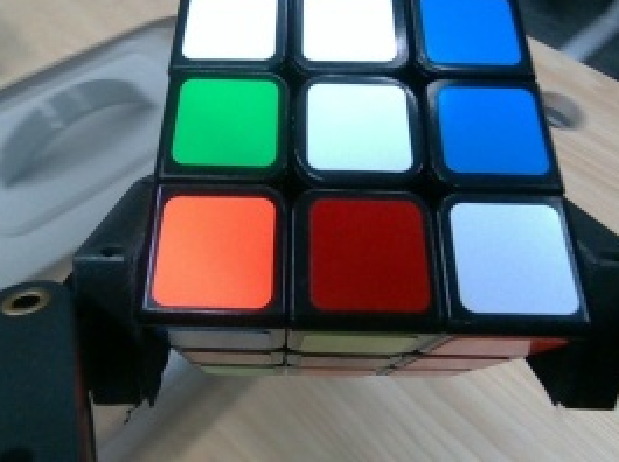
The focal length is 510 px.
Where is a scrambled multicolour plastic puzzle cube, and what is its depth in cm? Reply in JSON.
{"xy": [363, 248], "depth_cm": 7.0}
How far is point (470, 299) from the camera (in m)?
0.067
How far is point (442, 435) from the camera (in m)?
0.268
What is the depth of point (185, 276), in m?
0.069
